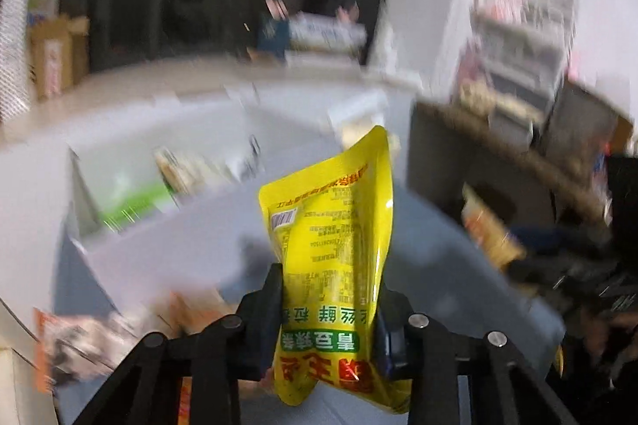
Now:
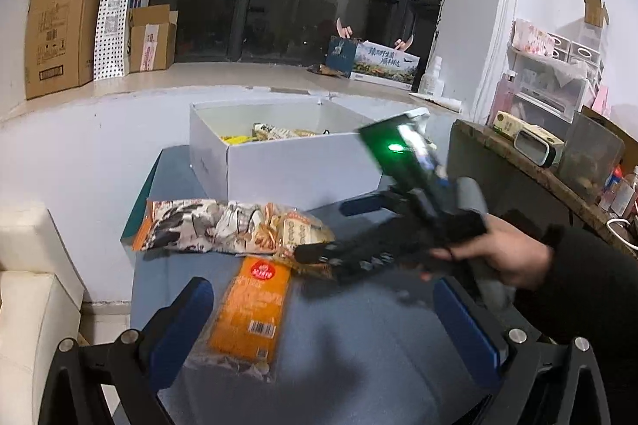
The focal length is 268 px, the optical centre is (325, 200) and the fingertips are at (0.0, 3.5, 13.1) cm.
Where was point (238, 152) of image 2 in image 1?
[103, 258]
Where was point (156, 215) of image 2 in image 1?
[46, 343]
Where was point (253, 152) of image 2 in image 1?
[125, 250]
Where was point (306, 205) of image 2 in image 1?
[230, 275]
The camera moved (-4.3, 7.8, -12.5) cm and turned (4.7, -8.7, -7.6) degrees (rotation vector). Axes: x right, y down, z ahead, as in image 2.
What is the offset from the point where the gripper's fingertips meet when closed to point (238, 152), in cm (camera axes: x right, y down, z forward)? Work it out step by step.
Same point in image 1: (103, 258)
Lens distortion: large, but it mostly cancels out here
Corrected for the turn = (103, 258) rotated by (-4.7, 8.7, 7.6) degrees = (155, 249)
Disparity in y = 249 - 152 = 97 px
Pixels from centre = 249 - 200 = 49 px
Depth = (focal length × move down - pixels from centre × move ahead) / disparity = (268 × 7.8 - 49 × (-12.5)) / 97 = (2090.4 - (-612.5)) / 97 = 2702.9 / 97 = 27.9 cm
Right of the camera ≈ -9.4 cm
Down from the camera ≈ -5.2 cm
Offset = (right, down, depth) - fingertips = (-9.4, -5.2, 27.9) - (0.0, 3.5, 13.1) = (-9.4, -8.7, 14.8) cm
Would closing now pinch that exact spot? no
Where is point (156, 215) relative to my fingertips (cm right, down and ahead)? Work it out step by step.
Same point in image 1: (46, 343)
Lens distortion: too large to triangulate
Estimated depth ≈ 25.0 cm
Right of the camera ≈ -18.3 cm
Down from the camera ≈ 1.6 cm
Offset = (right, down, depth) - fingertips = (-18.3, 1.6, 25.0) - (0.0, 3.5, 13.1) = (-18.3, -1.9, 11.9) cm
Would closing now pinch that exact spot? no
